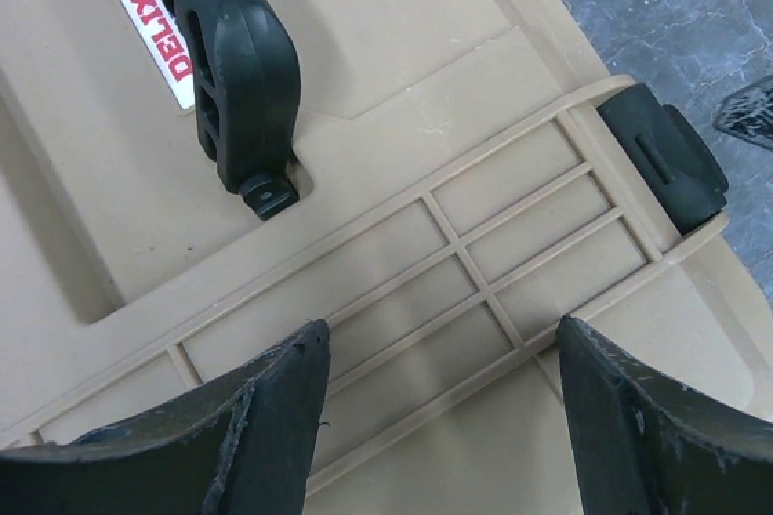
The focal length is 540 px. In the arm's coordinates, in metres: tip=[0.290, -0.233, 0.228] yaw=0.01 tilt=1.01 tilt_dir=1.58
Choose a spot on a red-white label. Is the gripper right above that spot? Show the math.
Red-white label: pixel (156, 28)
Spot straight below the gripper: (442, 336)
Gap right in the picture: about -0.100 m
Gap up in the picture: about 0.107 m
Picture right, in the arm's axes = (cos(yaw), sin(yaw)) = (cos(0.01), sin(0.01)) = (1.000, 0.010)
Picture up, in the arm's axes = (-sin(yaw), cos(yaw)) = (-0.010, 1.000)
Move = gap right * picture right + gap up * picture up = -0.100 * (1.000, 0.010) + 0.107 * (-0.010, 1.000) = (-0.101, 0.106) m
Target = tip + move = (0.290, -0.233) + (-0.101, 0.106) = (0.189, -0.127) m
Length of the move = sqrt((-0.101)^2 + 0.106^2) = 0.146 m
Lined up (within 0.02 m)? 0.146 >= 0.02, so no
